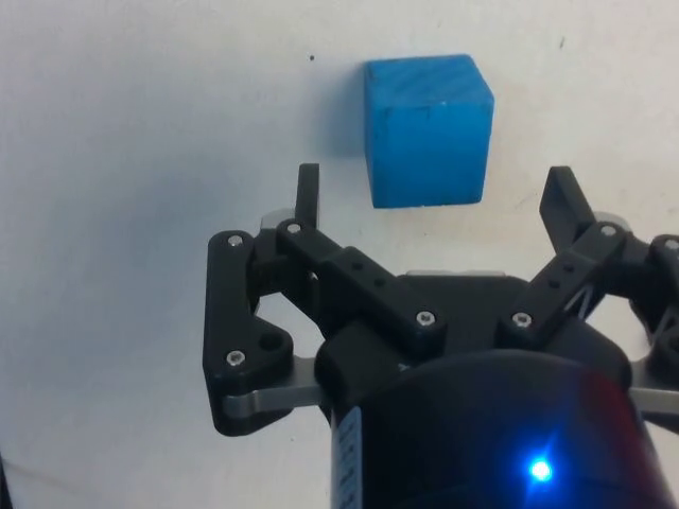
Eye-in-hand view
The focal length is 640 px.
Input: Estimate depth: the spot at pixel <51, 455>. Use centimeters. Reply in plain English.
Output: The distance between the lens and the spot at pixel <51, 455> is 48.9 cm.
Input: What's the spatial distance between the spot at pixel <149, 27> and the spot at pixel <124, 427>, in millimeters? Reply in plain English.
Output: Between the spot at pixel <149, 27> and the spot at pixel <124, 427>, the distance is 294 mm.
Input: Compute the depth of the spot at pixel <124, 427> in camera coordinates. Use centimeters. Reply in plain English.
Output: The depth of the spot at pixel <124, 427> is 47.2 cm.
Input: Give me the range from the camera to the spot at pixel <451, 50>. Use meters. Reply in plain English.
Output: From where the picture was taken, the spot at pixel <451, 50> is about 0.307 m away.
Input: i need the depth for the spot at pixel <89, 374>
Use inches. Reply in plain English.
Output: Measured from the camera, the spot at pixel <89, 374> is 17.2 in away.
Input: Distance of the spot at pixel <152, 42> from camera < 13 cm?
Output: No.
